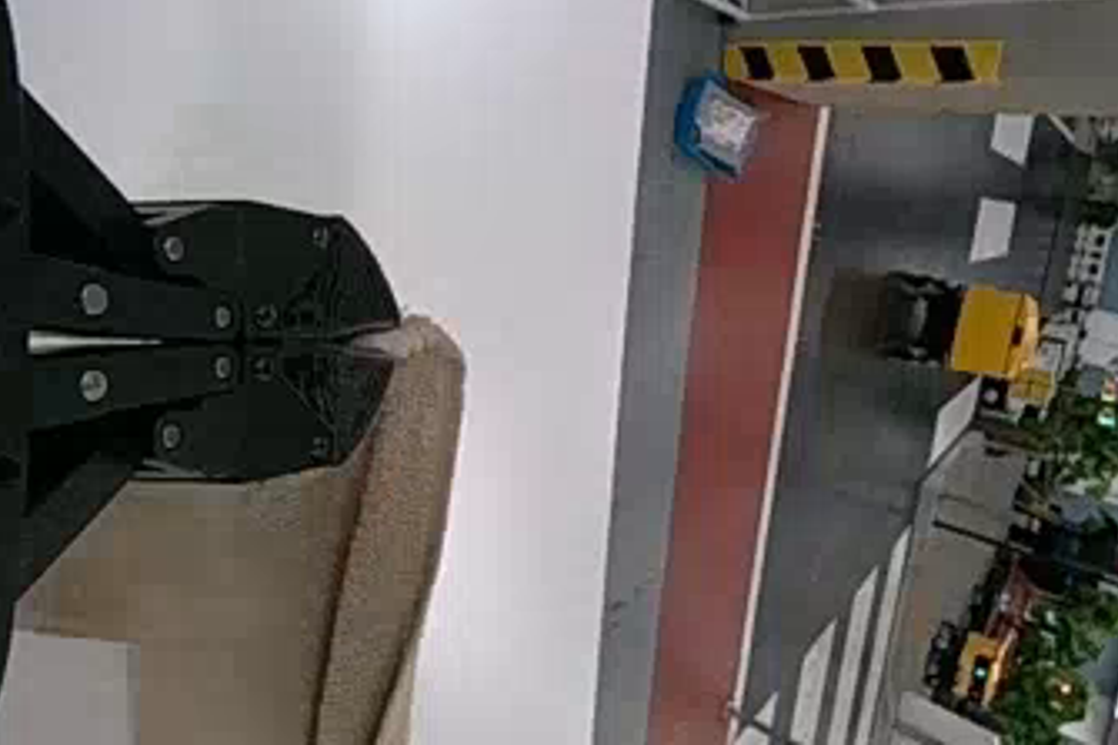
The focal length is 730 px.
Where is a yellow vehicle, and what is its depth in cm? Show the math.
Position in the image: (966, 329)
Opposite edges: (951, 370), (966, 288)
Size in pixels = sqrt((966 - 951)**2 + (370 - 288)**2) = 83 px
True size ~ 52.4 cm
Distance from the camera = focal length * true size / size in pixels = 730 * 52.4 / 83 = 460.9 cm
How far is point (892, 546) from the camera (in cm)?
576.0
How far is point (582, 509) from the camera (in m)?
0.691
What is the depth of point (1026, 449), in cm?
800.4
